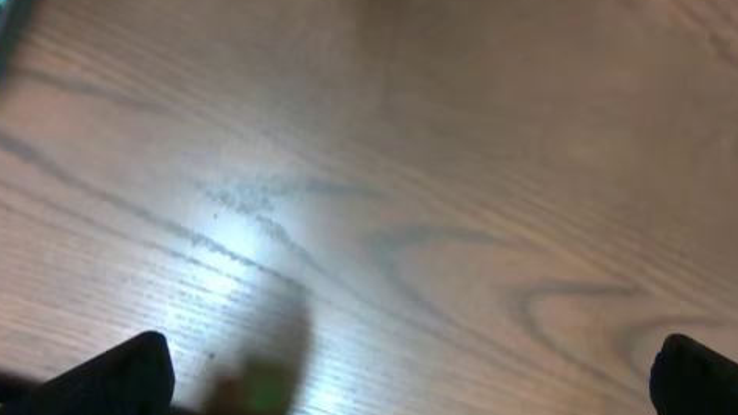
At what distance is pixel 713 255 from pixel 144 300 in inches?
16.40

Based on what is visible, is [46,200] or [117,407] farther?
[46,200]

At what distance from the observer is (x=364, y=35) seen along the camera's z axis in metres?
0.321

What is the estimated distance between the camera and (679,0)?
0.327 metres

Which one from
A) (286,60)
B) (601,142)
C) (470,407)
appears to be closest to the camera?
(286,60)

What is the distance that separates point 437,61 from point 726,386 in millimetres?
284

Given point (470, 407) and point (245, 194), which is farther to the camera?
point (470, 407)

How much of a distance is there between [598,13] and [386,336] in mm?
269

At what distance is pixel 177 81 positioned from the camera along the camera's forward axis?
1.049 ft

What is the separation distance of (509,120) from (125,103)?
246mm

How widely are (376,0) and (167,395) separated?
0.272 meters

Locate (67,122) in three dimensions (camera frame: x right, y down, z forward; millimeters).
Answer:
(-183, -52, 321)

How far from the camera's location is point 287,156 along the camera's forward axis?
0.335 metres

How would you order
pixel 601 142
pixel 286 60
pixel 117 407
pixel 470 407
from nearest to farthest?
pixel 117 407 → pixel 286 60 → pixel 601 142 → pixel 470 407

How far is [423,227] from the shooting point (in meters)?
0.352

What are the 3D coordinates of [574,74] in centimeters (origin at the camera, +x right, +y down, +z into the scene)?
(14.2, -9.2, 33.5)

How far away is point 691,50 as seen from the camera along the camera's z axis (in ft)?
1.102

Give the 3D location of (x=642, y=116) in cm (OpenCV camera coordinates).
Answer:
(19.5, -6.5, 34.4)

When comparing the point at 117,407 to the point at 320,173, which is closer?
the point at 117,407

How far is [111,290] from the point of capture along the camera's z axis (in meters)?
0.347

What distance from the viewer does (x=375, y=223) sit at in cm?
34.9

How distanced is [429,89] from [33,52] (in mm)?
240

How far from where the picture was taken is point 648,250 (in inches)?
14.49
